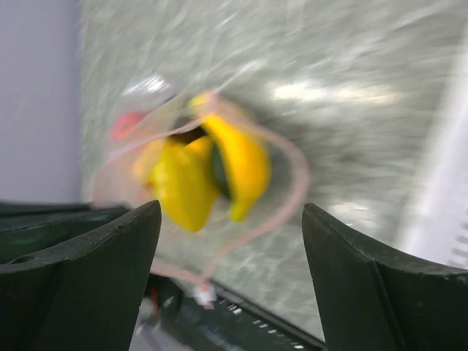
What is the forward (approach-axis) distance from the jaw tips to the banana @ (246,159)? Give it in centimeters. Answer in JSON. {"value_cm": 10.5}
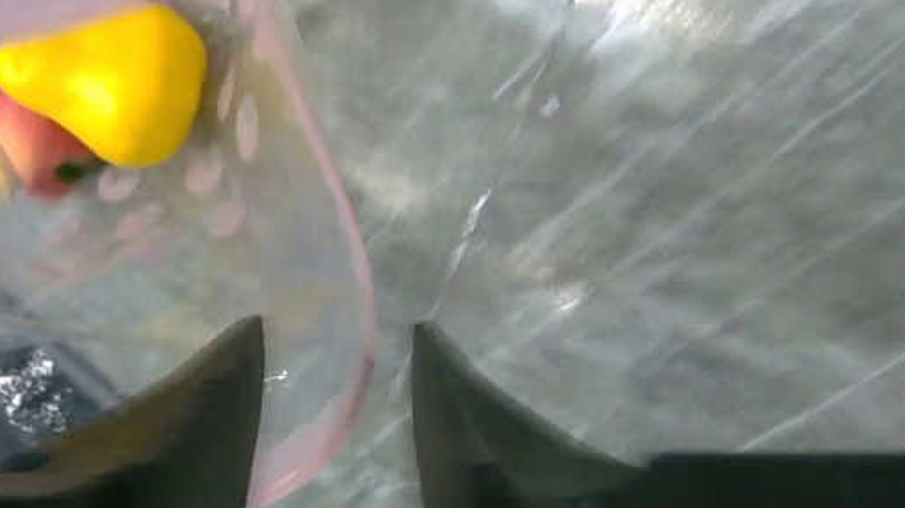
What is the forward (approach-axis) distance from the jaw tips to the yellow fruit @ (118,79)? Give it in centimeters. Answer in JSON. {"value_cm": 16.7}
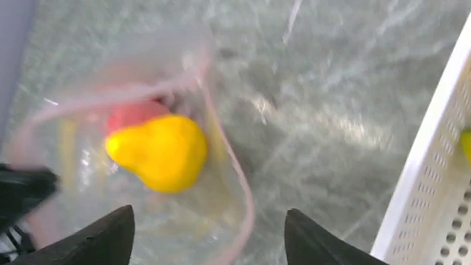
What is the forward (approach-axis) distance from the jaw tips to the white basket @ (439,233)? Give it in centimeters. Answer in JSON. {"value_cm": 6.2}
